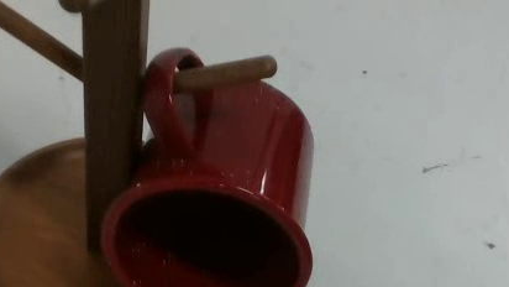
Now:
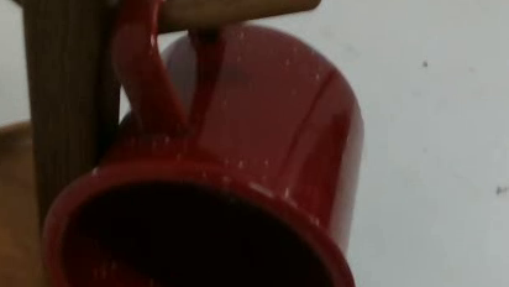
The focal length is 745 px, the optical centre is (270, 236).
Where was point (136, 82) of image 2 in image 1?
[160, 127]
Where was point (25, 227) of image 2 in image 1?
[71, 221]
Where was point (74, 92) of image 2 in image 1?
[117, 132]
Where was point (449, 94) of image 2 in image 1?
[384, 95]
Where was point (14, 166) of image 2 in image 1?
[58, 176]
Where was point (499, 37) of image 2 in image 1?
[424, 44]
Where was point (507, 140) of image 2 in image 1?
[430, 129]
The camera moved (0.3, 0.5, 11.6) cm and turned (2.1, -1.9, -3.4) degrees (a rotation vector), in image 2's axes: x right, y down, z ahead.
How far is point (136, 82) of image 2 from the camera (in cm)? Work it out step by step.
In image 1: (160, 127)
Lens distortion: small
Corrected for the turn = (160, 127) rotated by (-2.1, 1.9, 3.4) degrees = (191, 150)
Disparity in y = 150 - 82 = 68 px
Pixels from centre = 150 - 236 = -86 px
Depth = (focal length * move down - pixels from centre * move ahead) / disparity = (745 * 0.5 - (-86) * 11.6) / 68 = (372.5 - (-997.6)) / 68 = 1370.1 / 68 = 20.1 cm
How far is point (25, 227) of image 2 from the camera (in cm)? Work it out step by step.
In image 1: (71, 221)
Lens distortion: small
Corrected for the turn = (71, 221) rotated by (-2.1, 1.9, 3.4) degrees = (98, 237)
Disparity in x = 98 - 25 = 73 px
Pixels from centre = 98 - 270 = -172 px
Depth = (focal length * move right - pixels from centre * move ahead) / disparity = (745 * 0.3 - (-172) * 11.6) / 73 = (223.5 - (-1995.2)) / 73 = 2218.7 / 73 = 30.4 cm
